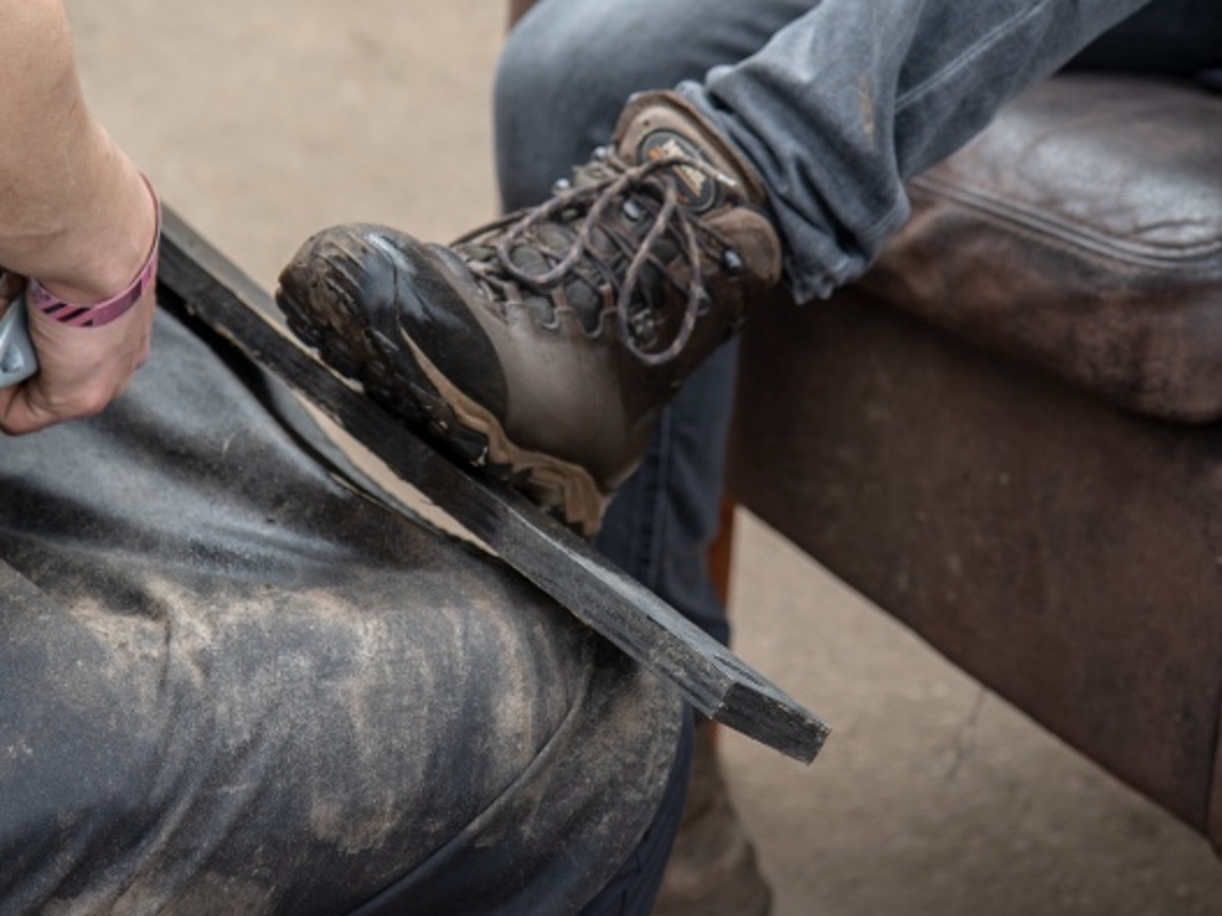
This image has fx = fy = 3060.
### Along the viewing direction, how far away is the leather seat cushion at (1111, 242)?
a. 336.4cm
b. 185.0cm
b

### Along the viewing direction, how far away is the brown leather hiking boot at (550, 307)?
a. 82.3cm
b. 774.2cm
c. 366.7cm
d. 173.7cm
d

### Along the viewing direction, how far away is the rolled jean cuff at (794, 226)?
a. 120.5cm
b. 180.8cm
b

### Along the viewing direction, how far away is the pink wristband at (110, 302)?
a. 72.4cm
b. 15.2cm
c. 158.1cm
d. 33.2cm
c

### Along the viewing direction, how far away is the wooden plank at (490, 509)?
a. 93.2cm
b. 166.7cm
b

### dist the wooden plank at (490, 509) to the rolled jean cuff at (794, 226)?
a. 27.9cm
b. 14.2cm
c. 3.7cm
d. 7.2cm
a

